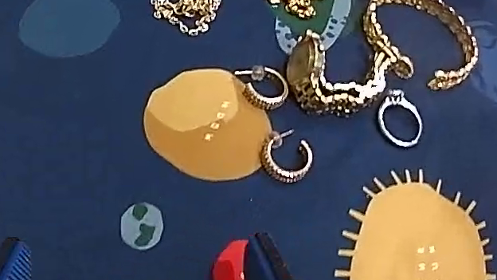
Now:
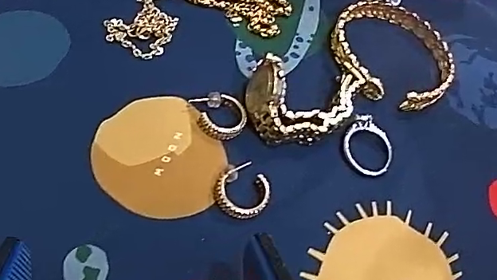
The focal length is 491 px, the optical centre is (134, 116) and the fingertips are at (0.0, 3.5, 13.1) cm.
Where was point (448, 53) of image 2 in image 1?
[472, 37]
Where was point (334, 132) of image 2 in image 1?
[369, 105]
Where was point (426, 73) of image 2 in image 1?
[452, 55]
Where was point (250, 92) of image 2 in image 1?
[291, 66]
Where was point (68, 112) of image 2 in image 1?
[119, 83]
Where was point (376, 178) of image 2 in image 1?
[408, 148]
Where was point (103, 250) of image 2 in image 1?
[159, 208]
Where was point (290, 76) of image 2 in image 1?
[327, 53]
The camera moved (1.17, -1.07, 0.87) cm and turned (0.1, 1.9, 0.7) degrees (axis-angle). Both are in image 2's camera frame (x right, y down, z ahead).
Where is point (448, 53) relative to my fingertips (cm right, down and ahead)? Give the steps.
Match in image 1: (472, 37)
Lens distortion: too large to triangulate
Depth ≈ 18.8 cm
Right of the camera ≈ 14.2 cm
Down from the camera ≈ -2.8 cm
Offset = (right, down, depth) − fingertips = (14.2, -2.8, 18.8) − (0.0, 3.5, 13.1) = (14.2, -6.3, 5.7) cm
Between the fingers? no
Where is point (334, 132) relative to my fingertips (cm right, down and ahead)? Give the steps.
Match in image 1: (369, 105)
Lens distortion: significant, but it mostly cancels in the depth
Without the rotation = (369, 105) rotated by (-0.1, -1.9, -0.7) degrees = (349, 103)
Shift in y = 103 − 132 = -29 px
Pixels from centre = 103 − 116 = -13 px
Depth = (focal length × move down − pixels from centre × move ahead) / shift = (491 × (-1.07) − (-13) × 0.87) / (-29) = (-525.37 − (-11.31)) / (-29) = -514.06 / (-29) = 17.7 cm
Right of the camera ≈ 7.7 cm
Down from the camera ≈ 0.6 cm
Offset = (right, down, depth) − fingertips = (7.7, 0.6, 17.7) − (0.0, 3.5, 13.1) = (7.7, -2.9, 4.6) cm
Between the fingers? no
